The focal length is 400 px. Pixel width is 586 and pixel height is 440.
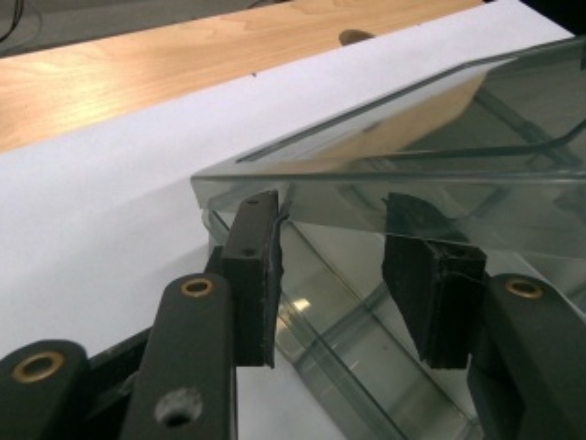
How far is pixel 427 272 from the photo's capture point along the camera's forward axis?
80mm

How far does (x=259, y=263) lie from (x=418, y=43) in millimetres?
345

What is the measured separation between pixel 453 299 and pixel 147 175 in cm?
17.0

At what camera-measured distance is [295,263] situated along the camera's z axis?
0.19 metres

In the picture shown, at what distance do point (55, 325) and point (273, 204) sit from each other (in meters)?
0.11

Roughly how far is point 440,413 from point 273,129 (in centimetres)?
17.5

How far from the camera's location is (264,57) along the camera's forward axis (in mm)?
323

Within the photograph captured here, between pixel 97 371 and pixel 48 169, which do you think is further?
pixel 48 169

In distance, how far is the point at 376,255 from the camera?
0.20 metres

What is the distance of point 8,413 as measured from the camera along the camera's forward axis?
5.1 cm

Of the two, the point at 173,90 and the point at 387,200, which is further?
the point at 173,90

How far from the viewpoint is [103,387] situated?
0.07m

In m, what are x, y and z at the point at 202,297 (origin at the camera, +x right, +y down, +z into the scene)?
(-0.016, 0.014, 0.071)

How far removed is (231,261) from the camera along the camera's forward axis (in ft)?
0.25

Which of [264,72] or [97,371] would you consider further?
[264,72]

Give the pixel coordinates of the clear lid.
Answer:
(493,138)

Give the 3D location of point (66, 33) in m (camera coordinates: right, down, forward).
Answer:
(-0.747, -0.614, 1.294)

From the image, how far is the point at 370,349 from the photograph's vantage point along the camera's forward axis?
0.17 metres
